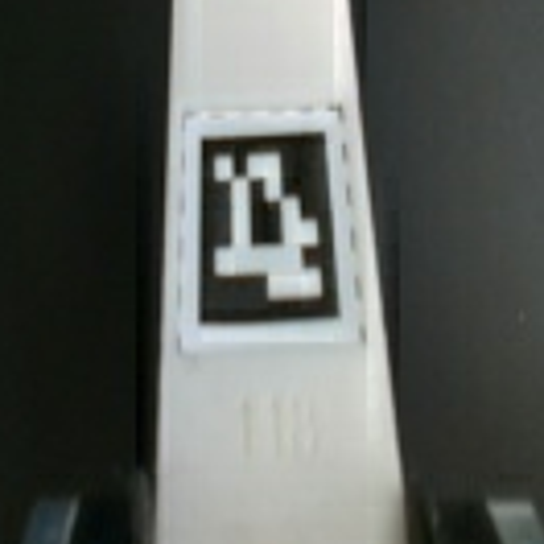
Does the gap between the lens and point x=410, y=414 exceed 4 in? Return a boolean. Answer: True
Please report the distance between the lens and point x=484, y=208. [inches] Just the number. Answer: 7.6
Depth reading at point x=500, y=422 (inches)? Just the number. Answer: 7.2
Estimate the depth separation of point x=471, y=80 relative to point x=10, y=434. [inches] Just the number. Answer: 1.1
